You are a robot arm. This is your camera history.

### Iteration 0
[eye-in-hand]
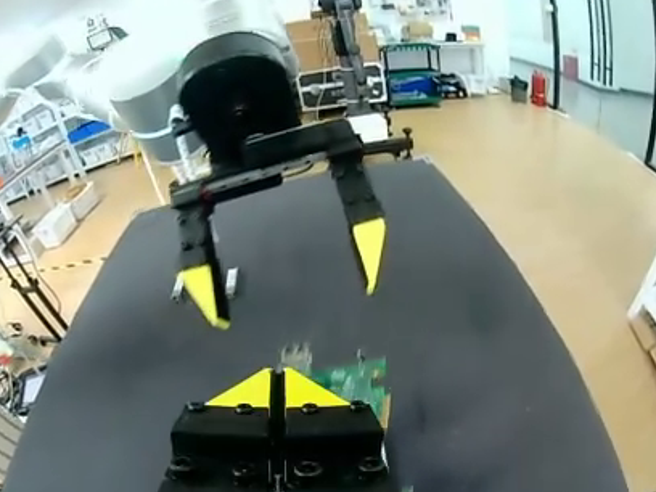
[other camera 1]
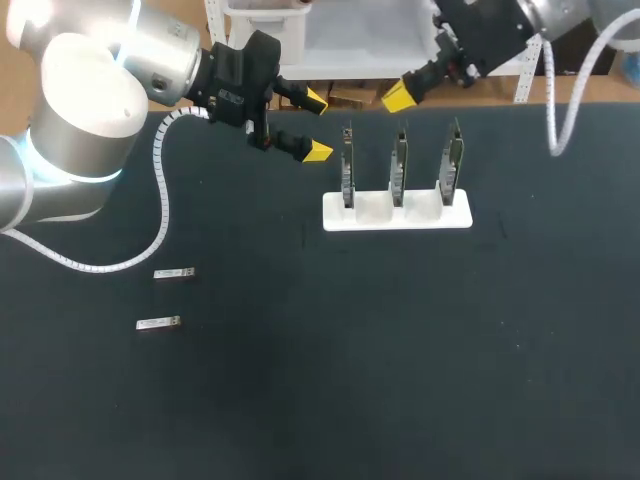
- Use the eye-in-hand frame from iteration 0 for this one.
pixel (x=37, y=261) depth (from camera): 2.17 m

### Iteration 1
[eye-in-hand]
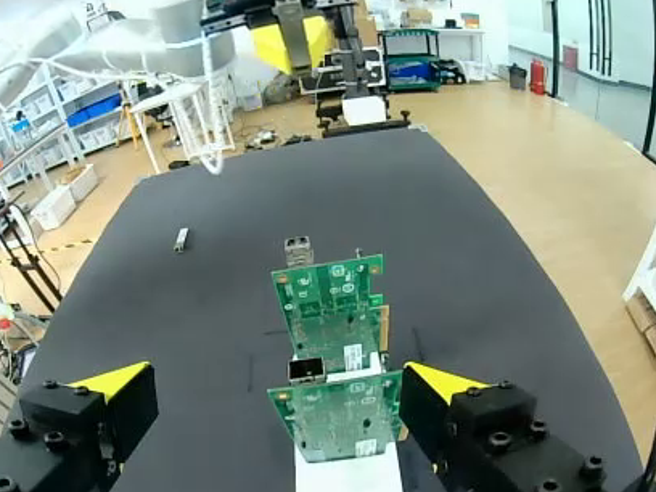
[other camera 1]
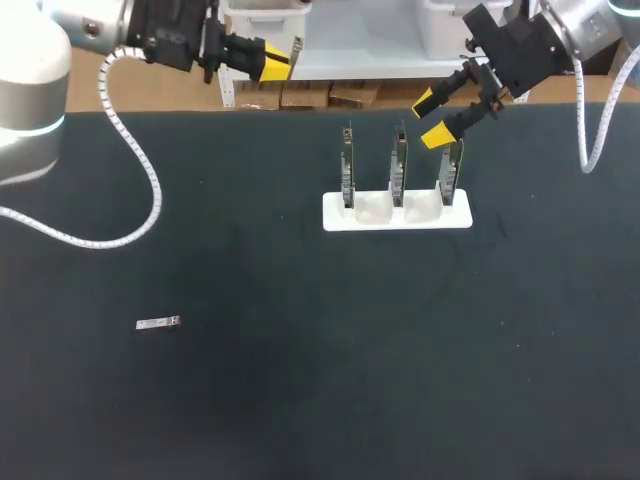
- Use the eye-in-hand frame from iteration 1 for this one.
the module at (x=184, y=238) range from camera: 0.48 m
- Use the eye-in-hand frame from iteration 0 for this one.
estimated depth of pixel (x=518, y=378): 0.29 m
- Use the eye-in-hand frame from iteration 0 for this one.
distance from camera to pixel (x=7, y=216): 1.79 m
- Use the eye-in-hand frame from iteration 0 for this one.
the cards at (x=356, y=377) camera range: 0.18 m
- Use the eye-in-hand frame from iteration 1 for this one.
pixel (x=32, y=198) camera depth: 2.88 m
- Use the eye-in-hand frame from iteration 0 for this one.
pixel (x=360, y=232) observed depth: 0.19 m
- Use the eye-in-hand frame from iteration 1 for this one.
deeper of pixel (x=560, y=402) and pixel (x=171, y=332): pixel (x=171, y=332)
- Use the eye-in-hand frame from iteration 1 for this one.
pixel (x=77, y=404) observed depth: 0.06 m
